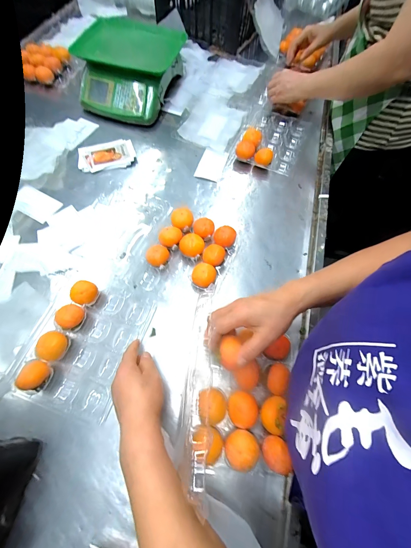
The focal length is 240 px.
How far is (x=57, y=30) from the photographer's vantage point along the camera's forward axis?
88.8 centimetres

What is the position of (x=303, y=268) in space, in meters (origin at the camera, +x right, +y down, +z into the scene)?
(0.215, -0.013, 0.522)

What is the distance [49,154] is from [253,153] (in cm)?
54.8

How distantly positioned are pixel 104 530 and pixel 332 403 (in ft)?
1.256

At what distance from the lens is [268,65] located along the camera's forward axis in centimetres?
84.6

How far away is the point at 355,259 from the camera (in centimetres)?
35.1

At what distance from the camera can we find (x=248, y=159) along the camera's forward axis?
637 millimetres

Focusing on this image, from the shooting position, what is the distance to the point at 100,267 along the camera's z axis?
0.517 m

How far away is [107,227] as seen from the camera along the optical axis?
0.557m

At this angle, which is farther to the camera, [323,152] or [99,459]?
[323,152]

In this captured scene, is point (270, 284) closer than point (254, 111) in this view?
Yes

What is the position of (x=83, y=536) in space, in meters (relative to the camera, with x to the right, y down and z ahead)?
(-0.171, 0.367, 0.333)

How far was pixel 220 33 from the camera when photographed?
90.6 cm

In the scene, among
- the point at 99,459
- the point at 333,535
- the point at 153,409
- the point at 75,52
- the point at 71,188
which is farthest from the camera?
the point at 75,52

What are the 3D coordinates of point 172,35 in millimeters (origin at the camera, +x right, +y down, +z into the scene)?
(-99, -713, 715)

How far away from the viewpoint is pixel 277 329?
0.319 m

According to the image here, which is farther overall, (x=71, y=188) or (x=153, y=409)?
(x=71, y=188)

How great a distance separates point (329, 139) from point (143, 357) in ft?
2.398

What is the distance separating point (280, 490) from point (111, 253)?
0.525m

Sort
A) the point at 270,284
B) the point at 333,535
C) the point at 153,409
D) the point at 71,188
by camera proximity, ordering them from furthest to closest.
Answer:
the point at 71,188
the point at 270,284
the point at 153,409
the point at 333,535

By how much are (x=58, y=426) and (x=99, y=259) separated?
311 mm

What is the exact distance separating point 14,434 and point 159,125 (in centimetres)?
80.2

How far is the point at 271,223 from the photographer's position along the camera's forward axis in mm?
571
